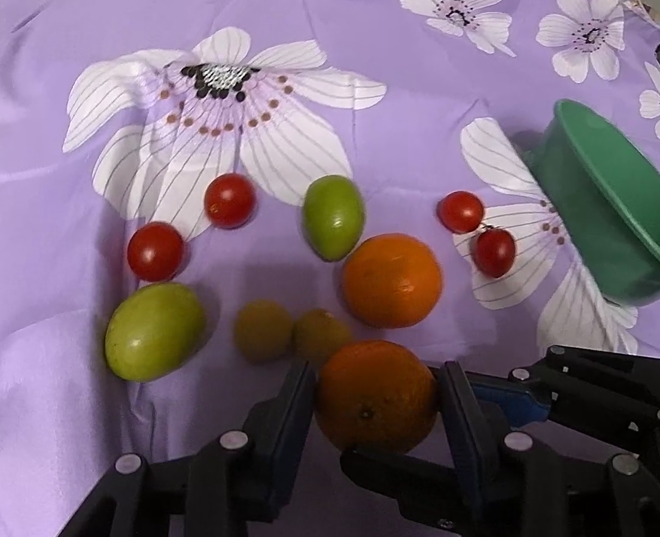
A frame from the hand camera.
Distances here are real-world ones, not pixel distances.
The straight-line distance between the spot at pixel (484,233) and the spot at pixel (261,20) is 313 mm.
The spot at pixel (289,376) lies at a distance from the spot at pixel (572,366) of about 115 mm.
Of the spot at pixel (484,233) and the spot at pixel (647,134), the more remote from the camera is the spot at pixel (647,134).
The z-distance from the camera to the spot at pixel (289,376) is 110 mm.
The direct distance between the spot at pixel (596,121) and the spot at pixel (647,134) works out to 507 mm.
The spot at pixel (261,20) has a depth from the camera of 318 mm.
